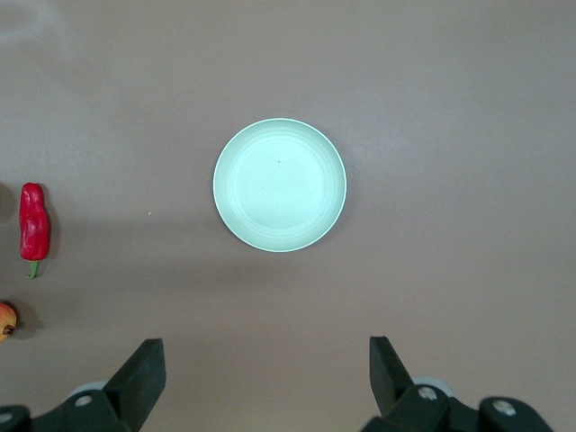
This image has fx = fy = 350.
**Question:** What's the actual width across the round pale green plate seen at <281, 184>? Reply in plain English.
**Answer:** 227 millimeters or so.

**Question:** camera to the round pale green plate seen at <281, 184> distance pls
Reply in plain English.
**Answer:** About 607 millimeters from the camera.

